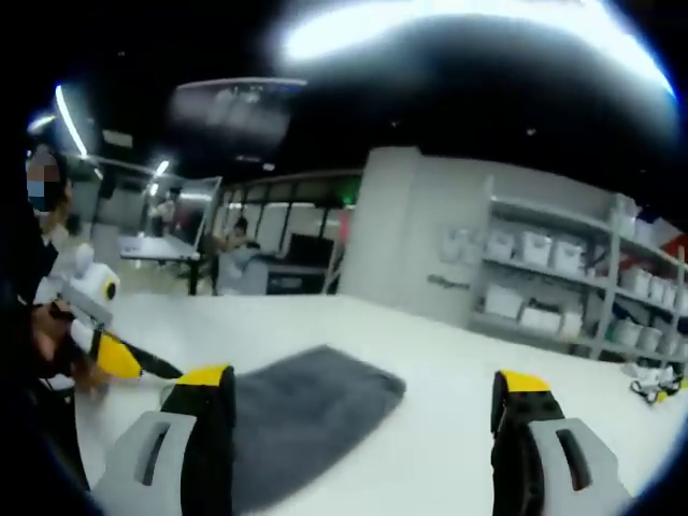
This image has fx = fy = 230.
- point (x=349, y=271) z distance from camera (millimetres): 2965
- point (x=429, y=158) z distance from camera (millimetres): 2596
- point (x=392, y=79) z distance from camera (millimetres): 1920
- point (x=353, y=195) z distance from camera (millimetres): 3822
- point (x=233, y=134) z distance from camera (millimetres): 578
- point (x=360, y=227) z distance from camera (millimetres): 2952
